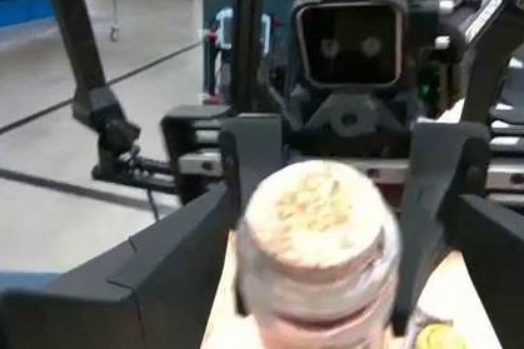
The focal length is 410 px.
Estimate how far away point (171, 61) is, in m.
3.899
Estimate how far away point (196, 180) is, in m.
0.209
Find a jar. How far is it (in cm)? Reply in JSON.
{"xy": [318, 238], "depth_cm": 8.3}
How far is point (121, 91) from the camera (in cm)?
311.8
